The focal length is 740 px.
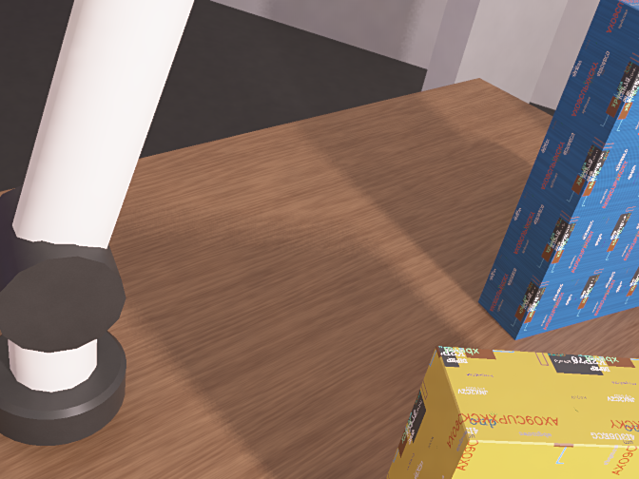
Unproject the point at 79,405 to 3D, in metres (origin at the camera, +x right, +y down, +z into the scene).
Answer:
(-0.162, 0.112, 0.499)

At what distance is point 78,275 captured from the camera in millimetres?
440

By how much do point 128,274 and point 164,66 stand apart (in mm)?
308

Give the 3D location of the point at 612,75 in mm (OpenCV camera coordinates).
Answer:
(221, -124, 564)

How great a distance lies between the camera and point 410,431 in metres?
0.450

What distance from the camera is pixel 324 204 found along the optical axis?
2.721 feet

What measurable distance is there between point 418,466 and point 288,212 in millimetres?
415

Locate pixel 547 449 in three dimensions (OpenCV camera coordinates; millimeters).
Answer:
(115, 106, 377)

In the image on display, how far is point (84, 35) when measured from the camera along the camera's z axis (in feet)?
1.259

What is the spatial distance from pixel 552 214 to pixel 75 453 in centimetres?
42.2

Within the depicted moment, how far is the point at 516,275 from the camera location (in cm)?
68.2

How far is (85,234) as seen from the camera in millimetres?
439

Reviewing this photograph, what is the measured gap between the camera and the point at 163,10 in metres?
0.379

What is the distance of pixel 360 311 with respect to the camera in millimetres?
691

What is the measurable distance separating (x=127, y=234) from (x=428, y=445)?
407mm

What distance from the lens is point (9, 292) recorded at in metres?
0.426

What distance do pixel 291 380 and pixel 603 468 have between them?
10.69 inches
